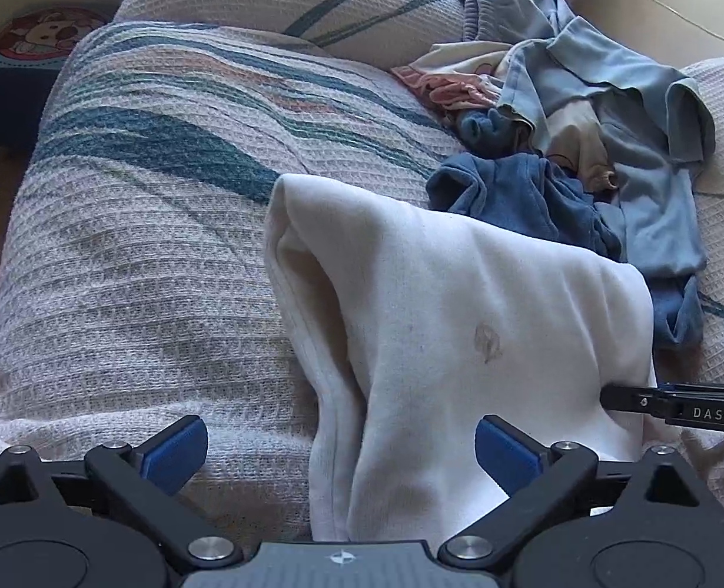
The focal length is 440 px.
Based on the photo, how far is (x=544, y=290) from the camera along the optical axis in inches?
8.77

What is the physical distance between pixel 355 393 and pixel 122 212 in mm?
145

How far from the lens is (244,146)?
24.7cm

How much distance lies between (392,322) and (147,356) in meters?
0.10

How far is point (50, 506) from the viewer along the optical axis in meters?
0.06

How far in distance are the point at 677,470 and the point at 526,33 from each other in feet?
1.83

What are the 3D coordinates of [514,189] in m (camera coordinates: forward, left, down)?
(0.336, -0.123, -0.085)

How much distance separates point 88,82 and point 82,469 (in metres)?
0.28

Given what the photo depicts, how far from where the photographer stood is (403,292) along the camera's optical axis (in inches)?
6.73

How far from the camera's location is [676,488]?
7.2 centimetres

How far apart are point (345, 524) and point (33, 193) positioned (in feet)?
0.80

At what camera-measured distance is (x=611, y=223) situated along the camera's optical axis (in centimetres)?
38.8

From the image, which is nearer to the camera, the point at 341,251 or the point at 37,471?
the point at 37,471

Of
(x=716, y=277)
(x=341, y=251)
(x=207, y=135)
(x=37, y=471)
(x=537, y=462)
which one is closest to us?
(x=37, y=471)

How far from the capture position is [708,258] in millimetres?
361

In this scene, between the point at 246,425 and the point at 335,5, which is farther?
the point at 335,5

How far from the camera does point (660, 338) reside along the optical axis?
0.32m

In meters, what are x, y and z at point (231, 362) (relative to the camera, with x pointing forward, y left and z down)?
(0.187, 0.058, 0.030)

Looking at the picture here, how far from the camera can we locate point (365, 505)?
154 millimetres

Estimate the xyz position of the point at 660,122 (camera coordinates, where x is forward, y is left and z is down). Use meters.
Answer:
(0.407, -0.357, -0.207)

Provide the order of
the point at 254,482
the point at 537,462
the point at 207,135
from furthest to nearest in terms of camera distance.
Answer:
the point at 207,135 > the point at 254,482 > the point at 537,462

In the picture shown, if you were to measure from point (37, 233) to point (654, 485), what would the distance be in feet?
0.90
